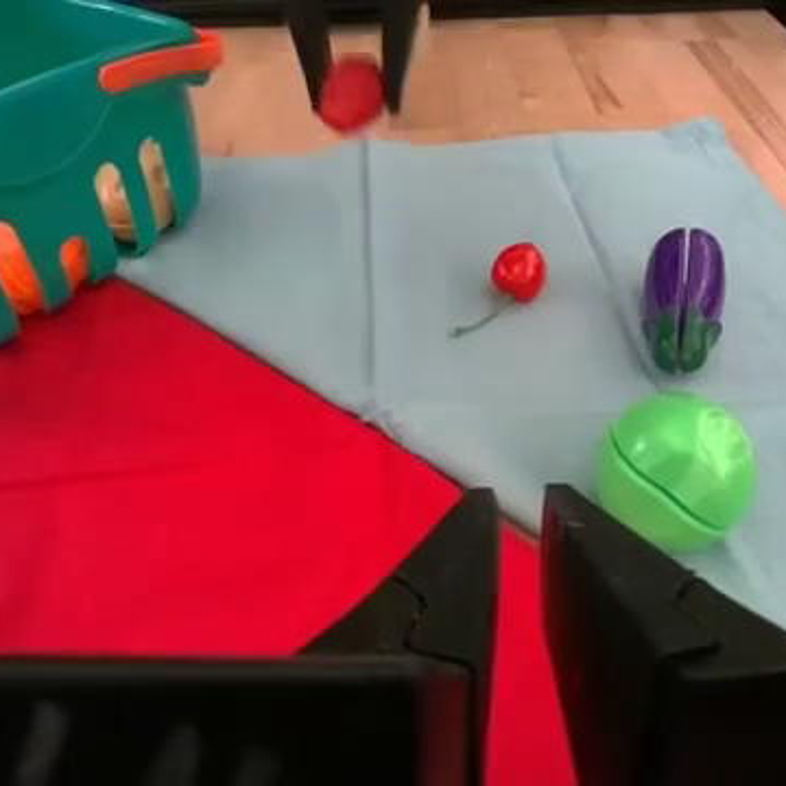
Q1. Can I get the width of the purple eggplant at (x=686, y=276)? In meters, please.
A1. 0.030 m

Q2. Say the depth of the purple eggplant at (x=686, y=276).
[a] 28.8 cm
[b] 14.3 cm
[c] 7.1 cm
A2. a

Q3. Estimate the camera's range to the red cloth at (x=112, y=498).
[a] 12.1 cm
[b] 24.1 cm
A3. b

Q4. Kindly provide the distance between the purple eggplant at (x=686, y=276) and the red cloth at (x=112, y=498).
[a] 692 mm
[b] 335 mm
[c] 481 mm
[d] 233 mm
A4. d

